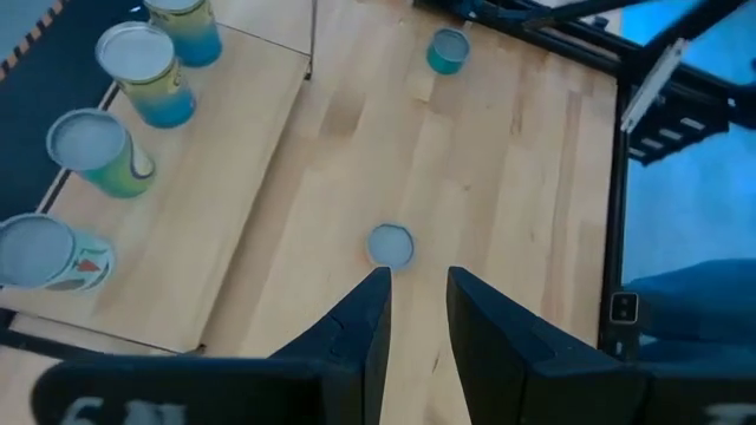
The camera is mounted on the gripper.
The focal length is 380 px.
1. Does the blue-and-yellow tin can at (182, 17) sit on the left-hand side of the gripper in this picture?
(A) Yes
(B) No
A
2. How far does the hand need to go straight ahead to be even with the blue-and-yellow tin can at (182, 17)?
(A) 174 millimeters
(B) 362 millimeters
B
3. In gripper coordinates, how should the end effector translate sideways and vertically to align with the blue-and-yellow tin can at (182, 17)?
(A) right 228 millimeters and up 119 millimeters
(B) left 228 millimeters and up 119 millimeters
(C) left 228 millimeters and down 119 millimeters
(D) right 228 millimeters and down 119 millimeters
B
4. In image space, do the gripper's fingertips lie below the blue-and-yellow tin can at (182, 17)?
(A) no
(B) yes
B
